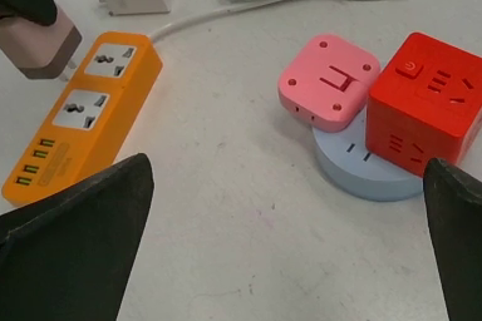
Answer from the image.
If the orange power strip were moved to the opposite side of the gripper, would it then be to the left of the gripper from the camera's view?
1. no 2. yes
1. no
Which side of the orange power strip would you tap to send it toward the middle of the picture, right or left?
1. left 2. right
1. left
